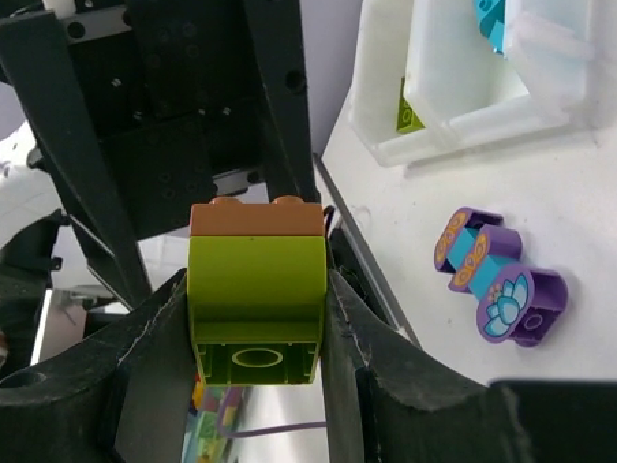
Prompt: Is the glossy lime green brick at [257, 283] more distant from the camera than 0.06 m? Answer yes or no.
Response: Yes.

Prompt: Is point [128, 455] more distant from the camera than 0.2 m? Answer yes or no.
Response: No.

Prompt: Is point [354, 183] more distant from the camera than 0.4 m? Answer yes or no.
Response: Yes.

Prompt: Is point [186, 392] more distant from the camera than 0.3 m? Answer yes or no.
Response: No.

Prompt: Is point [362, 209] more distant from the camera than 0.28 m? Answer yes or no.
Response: Yes.

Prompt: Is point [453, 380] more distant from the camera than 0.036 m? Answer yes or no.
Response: Yes.

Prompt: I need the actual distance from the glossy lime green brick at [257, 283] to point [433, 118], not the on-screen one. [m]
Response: About 0.382 m.

